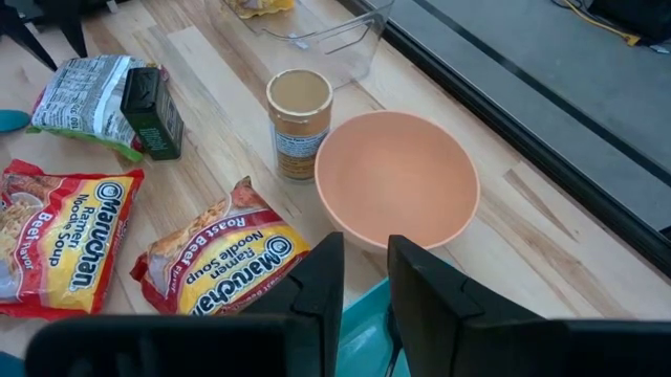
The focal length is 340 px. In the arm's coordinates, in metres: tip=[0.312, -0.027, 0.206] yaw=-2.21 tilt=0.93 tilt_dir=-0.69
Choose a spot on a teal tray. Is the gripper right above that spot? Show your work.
Teal tray: pixel (364, 349)
Where the gripper would land: (331, 348)
Error right in the picture ≈ 0.028 m
Error up in the picture ≈ -0.002 m
Picture right, in the arm's axes = (cos(yaw), sin(yaw)) = (cos(-2.21), sin(-2.21)) = (-0.597, -0.803)
Picture up, in the arm's axes = (-sin(yaw), cos(yaw)) = (0.803, -0.597)
Move = error right × picture right + error up × picture up = 0.028 × (-0.597, -0.803) + (-0.002) × (0.803, -0.597) = (-0.018, -0.021) m
Target = tip + move = (0.312, -0.027) + (-0.018, -0.021) = (0.294, -0.048) m
Distance to move = √((-0.018)² + (-0.021)²) = 0.028 m
Lined up (within 0.02 m)? 0.028 ≥ 0.02, so no
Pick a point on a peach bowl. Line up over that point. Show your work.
Peach bowl: pixel (396, 181)
Where the gripper would land: (331, 348)
Error right in the picture ≈ 0.068 m
Error up in the picture ≈ 0.163 m
Picture right, in the arm's axes = (cos(yaw), sin(yaw)) = (cos(-2.21), sin(-2.21)) = (-0.597, -0.803)
Picture up, in the arm's axes = (-sin(yaw), cos(yaw)) = (0.803, -0.597)
Move = error right × picture right + error up × picture up = 0.068 × (-0.597, -0.803) + 0.163 × (0.803, -0.597) = (0.090, -0.152) m
Target = tip + move = (0.312, -0.027) + (0.090, -0.152) = (0.402, -0.179) m
Distance to move = √(0.090² + (-0.152)²) = 0.177 m
Already lined up (within 0.02 m)? 0.177 ≥ 0.02, so no
